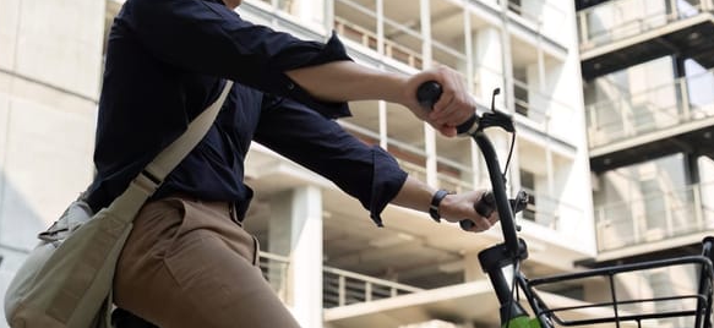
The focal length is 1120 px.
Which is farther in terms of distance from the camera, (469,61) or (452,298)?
(469,61)

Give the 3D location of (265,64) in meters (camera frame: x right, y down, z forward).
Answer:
(-0.14, -0.15, 1.68)

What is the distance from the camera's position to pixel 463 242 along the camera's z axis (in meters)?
24.9

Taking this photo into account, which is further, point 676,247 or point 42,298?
point 676,247

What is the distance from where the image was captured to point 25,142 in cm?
1550

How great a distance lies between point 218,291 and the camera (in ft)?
5.58

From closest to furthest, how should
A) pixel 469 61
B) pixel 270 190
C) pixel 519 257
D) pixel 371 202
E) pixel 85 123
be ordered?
pixel 519 257 → pixel 371 202 → pixel 85 123 → pixel 270 190 → pixel 469 61

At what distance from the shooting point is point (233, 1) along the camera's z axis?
6.96 feet

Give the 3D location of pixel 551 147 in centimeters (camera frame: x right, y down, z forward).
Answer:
(461, -39, 2640)

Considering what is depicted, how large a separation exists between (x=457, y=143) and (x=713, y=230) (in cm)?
613

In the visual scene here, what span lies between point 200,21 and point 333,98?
254mm

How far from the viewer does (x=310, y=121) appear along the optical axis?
2331mm

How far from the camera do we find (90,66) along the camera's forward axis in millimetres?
16598

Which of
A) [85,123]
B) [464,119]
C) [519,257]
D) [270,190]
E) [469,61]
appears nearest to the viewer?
[464,119]

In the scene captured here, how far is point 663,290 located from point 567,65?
19.8 ft

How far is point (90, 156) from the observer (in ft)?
54.3

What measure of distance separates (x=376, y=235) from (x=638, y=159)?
26.5 ft

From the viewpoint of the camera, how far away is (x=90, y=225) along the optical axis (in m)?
1.78

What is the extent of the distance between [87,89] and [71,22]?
40.0 inches

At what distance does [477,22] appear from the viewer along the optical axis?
2578 centimetres

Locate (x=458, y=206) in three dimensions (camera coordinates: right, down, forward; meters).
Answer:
(0.21, 0.09, 2.28)

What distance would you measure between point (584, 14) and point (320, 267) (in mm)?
12901

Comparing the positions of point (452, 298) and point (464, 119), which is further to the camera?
point (452, 298)
